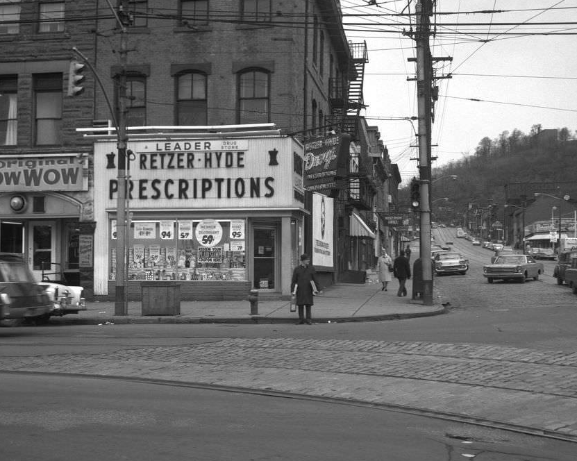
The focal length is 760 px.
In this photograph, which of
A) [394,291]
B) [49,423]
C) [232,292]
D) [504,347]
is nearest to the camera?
[49,423]

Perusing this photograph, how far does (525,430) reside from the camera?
7588 millimetres

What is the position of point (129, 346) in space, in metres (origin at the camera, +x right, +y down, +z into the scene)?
(-2.96, 2.16, 14.29)

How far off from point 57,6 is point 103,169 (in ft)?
20.1

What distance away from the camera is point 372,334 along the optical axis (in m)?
16.0

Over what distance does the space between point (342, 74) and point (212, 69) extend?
569 inches

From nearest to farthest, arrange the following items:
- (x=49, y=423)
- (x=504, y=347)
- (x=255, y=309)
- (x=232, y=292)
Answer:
(x=49, y=423)
(x=504, y=347)
(x=255, y=309)
(x=232, y=292)

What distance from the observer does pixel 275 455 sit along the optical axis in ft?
21.0

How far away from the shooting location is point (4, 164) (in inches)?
1088

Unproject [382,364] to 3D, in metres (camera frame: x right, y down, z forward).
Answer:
(1.45, 2.07, 11.72)

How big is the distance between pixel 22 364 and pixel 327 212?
2252cm

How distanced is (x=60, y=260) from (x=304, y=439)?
75.0ft

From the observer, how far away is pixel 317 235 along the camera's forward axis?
31493mm

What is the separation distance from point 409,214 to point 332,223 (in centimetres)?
919

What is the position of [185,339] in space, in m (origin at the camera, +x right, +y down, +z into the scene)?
(-2.07, 2.21, 15.47)

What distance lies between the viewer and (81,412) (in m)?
8.17

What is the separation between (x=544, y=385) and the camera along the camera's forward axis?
994cm

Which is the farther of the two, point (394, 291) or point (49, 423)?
point (394, 291)

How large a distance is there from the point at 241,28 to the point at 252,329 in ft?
42.7

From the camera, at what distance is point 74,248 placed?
27.9 meters

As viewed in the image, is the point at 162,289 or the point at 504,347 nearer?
the point at 504,347

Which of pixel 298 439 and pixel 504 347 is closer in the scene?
pixel 298 439

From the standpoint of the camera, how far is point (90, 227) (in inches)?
1064
